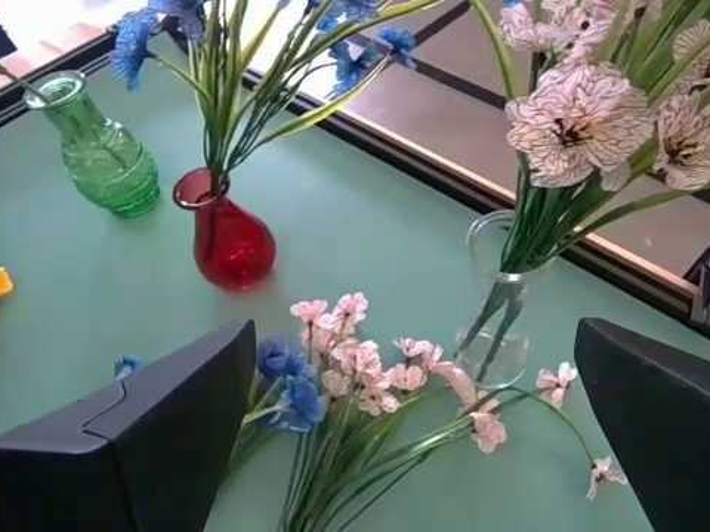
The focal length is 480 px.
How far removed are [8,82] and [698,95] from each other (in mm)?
776

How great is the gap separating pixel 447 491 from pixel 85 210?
0.440 meters

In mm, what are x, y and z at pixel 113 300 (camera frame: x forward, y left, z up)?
(438, 214, -31)

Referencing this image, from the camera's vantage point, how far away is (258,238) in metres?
0.405

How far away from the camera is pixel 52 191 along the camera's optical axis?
1.737 feet

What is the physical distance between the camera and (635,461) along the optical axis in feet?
0.280

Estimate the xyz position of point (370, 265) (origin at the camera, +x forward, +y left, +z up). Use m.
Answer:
(0.422, -0.014, 0.001)

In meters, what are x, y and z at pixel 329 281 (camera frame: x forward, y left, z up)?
(0.418, 0.022, -0.013)

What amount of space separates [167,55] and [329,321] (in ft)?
1.589

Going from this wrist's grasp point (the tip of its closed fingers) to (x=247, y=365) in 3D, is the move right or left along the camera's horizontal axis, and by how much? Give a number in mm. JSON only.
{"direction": "left", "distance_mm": 39}

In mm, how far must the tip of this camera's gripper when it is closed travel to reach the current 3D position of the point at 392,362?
265

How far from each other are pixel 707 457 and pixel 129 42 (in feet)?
0.859

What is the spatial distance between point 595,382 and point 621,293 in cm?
31.7

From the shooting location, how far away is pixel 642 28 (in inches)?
5.16

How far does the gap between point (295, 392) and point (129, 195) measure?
0.913ft

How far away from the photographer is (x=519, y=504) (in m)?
0.300

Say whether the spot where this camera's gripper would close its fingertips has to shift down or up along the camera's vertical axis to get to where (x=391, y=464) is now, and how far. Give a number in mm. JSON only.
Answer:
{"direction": "down", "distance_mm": 115}

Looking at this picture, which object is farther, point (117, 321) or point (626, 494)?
point (117, 321)

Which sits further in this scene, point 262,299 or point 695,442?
point 262,299

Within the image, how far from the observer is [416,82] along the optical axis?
75.04 inches

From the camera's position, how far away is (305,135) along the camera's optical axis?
532 millimetres

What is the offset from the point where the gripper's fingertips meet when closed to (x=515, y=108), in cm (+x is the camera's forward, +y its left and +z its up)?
(1.0, -2.4, 5.7)

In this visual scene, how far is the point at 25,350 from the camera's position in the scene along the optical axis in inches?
16.52

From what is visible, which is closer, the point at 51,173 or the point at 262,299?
the point at 262,299

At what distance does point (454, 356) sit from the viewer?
355 mm

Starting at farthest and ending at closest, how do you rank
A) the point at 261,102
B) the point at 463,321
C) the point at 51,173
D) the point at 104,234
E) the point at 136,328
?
the point at 51,173, the point at 104,234, the point at 136,328, the point at 463,321, the point at 261,102

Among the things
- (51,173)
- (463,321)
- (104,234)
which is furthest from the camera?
(51,173)
